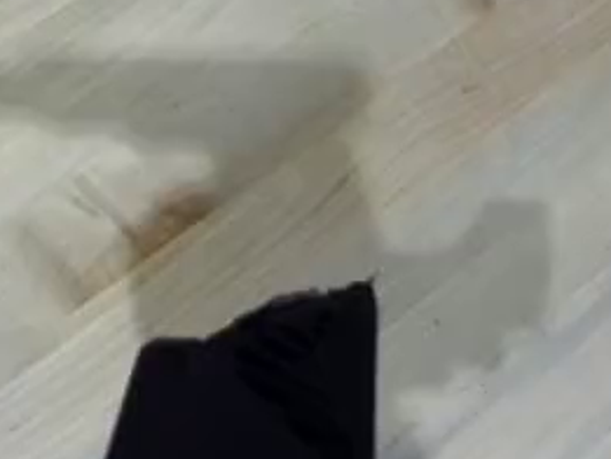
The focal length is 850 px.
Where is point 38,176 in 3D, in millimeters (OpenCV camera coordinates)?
(-112, -22, 374)

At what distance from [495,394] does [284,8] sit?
0.21m

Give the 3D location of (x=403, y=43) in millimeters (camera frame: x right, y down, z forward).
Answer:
(46, -86, 395)

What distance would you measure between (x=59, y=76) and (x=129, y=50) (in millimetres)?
31

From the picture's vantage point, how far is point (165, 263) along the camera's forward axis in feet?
1.26

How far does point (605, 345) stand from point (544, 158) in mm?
100

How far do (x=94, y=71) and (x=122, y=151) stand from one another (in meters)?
0.04

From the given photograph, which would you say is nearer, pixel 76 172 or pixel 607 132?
pixel 76 172

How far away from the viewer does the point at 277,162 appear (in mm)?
389

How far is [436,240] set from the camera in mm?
403

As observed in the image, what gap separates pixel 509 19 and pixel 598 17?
0.153ft

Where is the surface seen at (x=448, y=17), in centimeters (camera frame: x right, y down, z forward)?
(6.8, -10.0, 39.8)

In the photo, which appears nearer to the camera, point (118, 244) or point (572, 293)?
point (118, 244)

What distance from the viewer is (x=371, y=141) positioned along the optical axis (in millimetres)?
395

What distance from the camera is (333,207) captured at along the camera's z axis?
0.39m

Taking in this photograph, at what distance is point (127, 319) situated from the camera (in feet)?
1.25

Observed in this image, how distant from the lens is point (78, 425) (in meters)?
0.38

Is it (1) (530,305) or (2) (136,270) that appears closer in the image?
(2) (136,270)

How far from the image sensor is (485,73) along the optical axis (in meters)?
0.40

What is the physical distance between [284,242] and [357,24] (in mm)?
105

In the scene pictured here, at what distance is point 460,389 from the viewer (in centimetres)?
40.8
